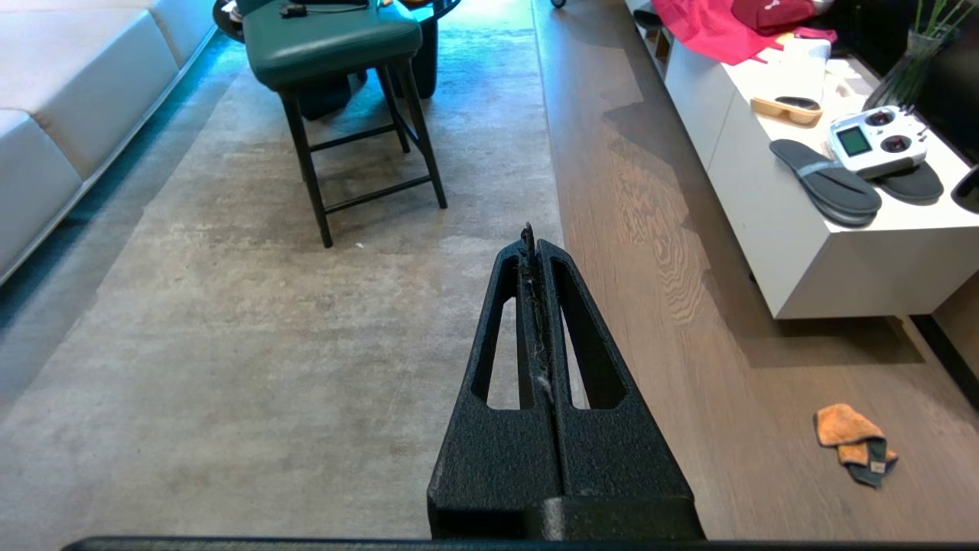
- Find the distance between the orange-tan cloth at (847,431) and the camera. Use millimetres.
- Approximately 1082 millimetres
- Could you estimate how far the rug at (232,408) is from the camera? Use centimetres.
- Approximately 123.2 centimetres
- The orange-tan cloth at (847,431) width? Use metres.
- Approximately 0.105 metres
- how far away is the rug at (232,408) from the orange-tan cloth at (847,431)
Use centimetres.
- Approximately 144.8 centimetres
